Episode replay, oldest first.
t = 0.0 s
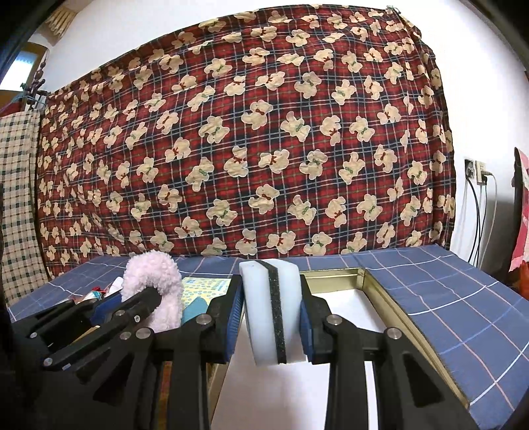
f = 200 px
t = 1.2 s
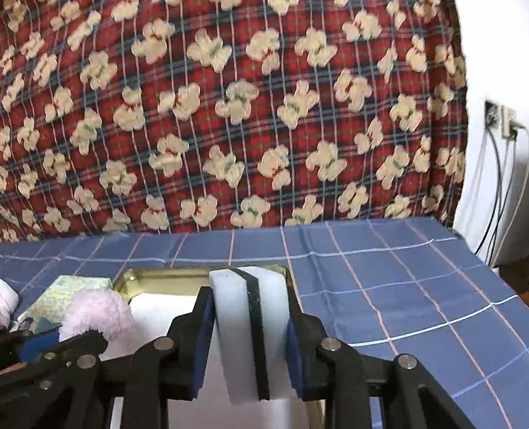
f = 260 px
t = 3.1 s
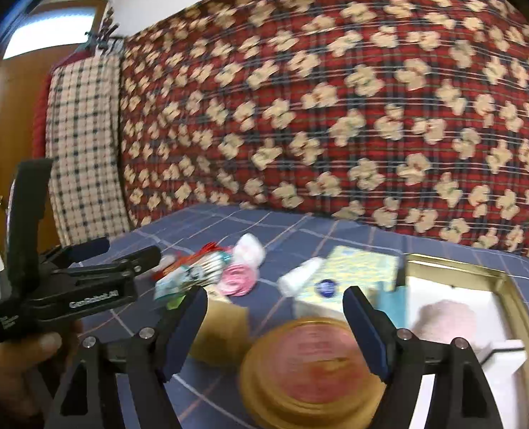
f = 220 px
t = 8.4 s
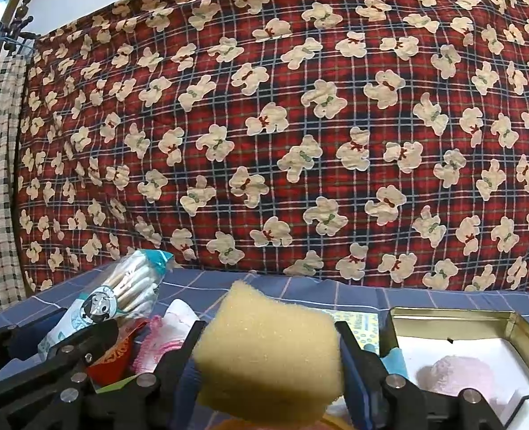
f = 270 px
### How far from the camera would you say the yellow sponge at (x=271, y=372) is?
around 8.4 cm

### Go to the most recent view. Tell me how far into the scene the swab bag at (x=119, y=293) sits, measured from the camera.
around 12.9 cm

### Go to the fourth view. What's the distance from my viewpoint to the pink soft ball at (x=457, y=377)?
around 15.2 cm

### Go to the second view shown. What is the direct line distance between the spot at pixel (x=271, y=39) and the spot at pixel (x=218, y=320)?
around 43.0 cm

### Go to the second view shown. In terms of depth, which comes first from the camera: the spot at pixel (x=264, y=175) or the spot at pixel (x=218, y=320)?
the spot at pixel (x=218, y=320)

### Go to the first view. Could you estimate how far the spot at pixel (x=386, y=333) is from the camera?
around 6.1 cm

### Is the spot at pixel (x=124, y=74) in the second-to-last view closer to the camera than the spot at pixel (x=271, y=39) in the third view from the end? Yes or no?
no

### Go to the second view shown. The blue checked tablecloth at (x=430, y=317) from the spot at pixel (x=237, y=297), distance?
around 28.6 cm

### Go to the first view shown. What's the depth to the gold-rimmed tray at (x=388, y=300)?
around 21.1 cm

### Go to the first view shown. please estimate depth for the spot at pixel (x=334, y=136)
around 45.8 cm

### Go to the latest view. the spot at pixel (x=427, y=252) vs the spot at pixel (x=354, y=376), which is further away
the spot at pixel (x=427, y=252)

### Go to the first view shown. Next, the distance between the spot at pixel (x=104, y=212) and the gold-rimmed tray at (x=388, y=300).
around 74.4 cm

